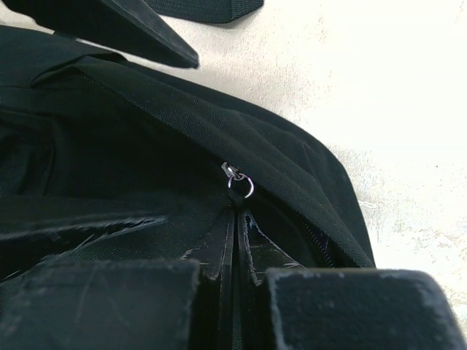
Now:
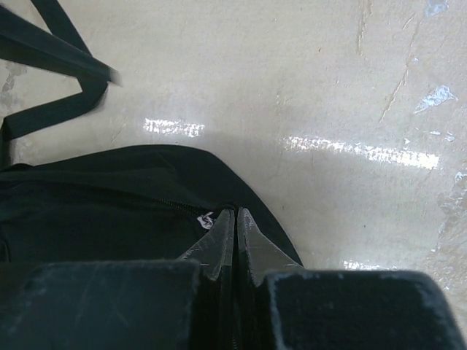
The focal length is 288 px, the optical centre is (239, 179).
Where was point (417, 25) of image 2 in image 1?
out of view
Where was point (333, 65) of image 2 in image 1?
out of view
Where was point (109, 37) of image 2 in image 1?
out of view
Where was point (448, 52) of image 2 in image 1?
out of view
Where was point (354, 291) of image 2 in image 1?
on the gripper
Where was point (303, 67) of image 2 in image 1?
out of view
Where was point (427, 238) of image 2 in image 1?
out of view
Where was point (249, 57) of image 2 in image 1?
out of view
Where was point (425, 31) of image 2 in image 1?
out of view
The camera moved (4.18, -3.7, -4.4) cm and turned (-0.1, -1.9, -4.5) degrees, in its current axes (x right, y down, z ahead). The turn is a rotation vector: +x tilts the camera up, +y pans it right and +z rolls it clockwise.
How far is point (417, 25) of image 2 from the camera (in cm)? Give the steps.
Match in image 1: out of view, so can't triangulate
Estimated depth ≈ 22.1 cm
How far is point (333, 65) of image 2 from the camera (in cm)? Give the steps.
Match in image 1: out of view, so can't triangulate
Estimated depth ≈ 23.8 cm
